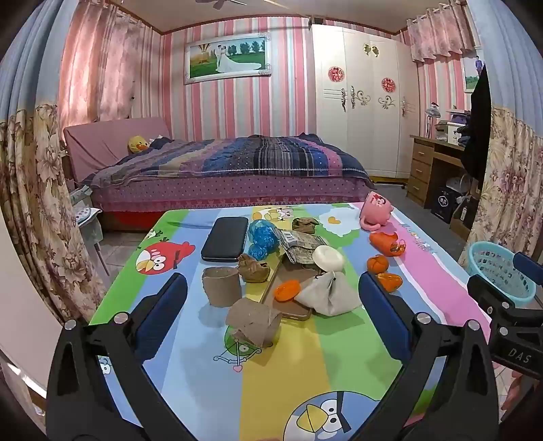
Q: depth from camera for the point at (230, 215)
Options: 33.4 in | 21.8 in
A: 21.8 in
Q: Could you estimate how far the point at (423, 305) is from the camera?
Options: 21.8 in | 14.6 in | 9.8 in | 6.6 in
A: 9.8 in
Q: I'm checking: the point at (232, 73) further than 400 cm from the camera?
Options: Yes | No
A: No
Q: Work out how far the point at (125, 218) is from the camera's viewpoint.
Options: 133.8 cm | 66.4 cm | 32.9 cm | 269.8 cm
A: 133.8 cm
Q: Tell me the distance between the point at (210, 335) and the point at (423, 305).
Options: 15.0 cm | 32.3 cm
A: 32.3 cm
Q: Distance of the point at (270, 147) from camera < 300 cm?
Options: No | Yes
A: Yes
